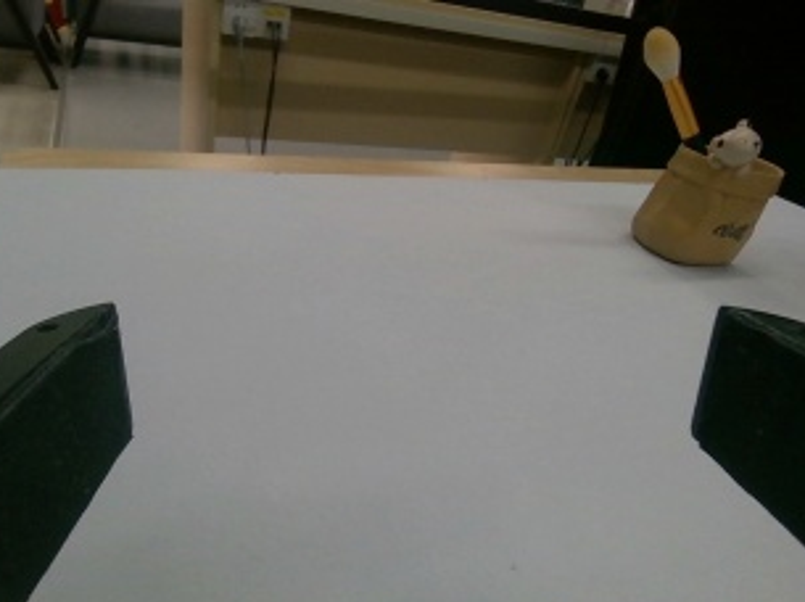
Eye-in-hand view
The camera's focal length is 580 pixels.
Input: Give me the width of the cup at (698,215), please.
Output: About 7.6 cm.
